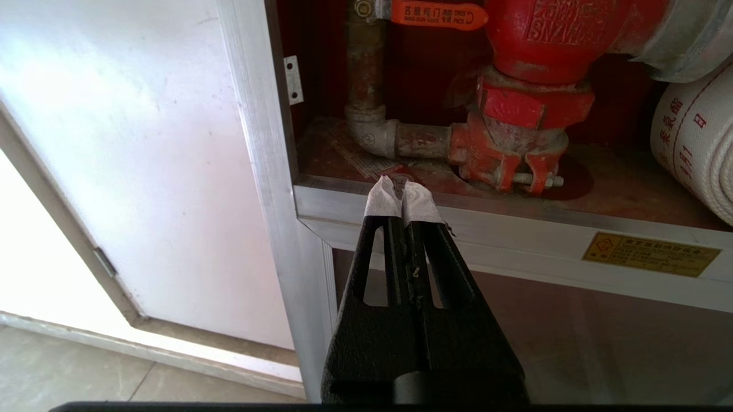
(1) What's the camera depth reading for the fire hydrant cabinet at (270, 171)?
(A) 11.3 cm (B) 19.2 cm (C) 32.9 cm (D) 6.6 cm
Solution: (C)
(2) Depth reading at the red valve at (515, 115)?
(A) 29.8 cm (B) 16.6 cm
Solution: (A)
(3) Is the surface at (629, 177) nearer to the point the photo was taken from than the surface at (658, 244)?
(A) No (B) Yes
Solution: (A)
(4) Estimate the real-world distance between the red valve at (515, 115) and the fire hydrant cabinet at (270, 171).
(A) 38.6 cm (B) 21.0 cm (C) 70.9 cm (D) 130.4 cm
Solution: (B)
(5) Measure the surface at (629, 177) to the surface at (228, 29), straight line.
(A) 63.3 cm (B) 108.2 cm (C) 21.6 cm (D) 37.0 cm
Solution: (D)
